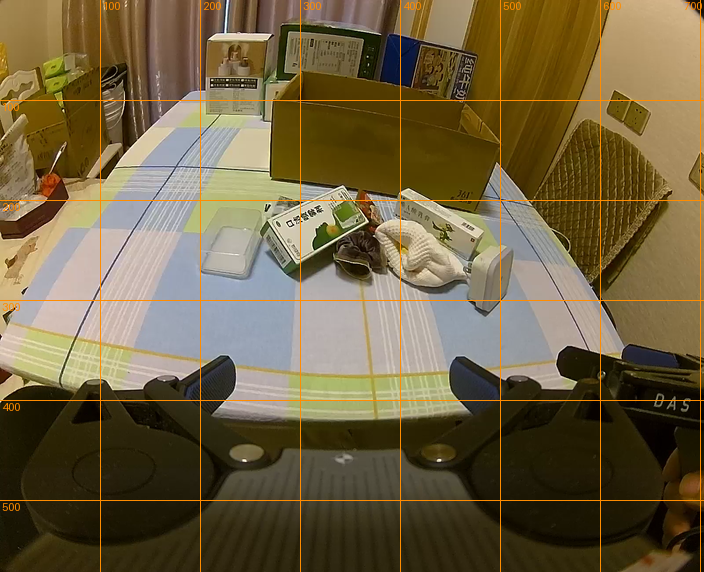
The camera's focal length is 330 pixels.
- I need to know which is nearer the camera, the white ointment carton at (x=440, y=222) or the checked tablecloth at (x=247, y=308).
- the checked tablecloth
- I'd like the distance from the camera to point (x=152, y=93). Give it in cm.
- 133.5 cm
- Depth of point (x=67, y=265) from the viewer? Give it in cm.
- 30.0 cm
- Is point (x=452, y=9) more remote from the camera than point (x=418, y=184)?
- yep
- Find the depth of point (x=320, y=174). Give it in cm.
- 47.8 cm
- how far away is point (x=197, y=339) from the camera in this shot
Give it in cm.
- 27.6 cm
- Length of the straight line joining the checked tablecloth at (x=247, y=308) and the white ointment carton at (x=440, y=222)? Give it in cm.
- 26.7 cm
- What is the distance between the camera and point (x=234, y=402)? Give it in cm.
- 24.3 cm
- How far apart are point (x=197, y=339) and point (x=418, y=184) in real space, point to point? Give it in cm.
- 37.7 cm
